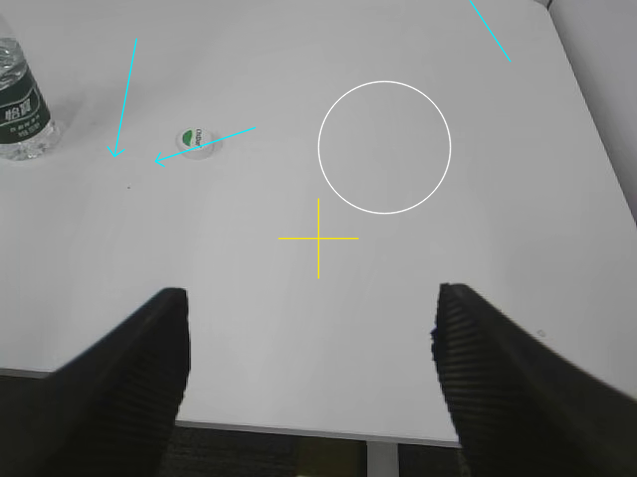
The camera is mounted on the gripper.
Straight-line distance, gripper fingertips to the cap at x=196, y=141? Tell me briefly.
The straight-line distance between the gripper tips and the cap at x=196, y=141 is 0.374 metres.
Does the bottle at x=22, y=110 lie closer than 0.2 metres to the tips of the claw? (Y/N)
N
